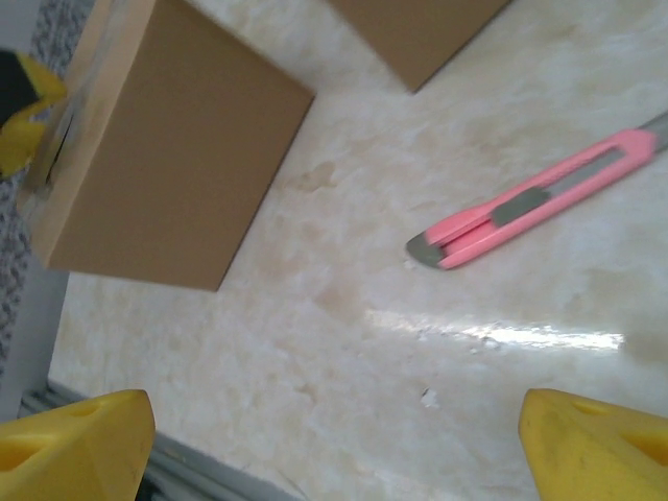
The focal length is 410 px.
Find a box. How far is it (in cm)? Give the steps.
Location: (165, 145)
Endpoints: (108, 275), (215, 24)
Size in pixels = √((215 − 108)² + (275 − 24)²) = 273 px
Actual size ≈ 21.6 cm
Distance from the camera = focal length × actual size / size in pixels = 410 × 21.6 / 273 = 32.4 cm
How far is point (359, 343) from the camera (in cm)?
32.7
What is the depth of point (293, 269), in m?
0.383
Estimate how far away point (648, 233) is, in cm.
23.0
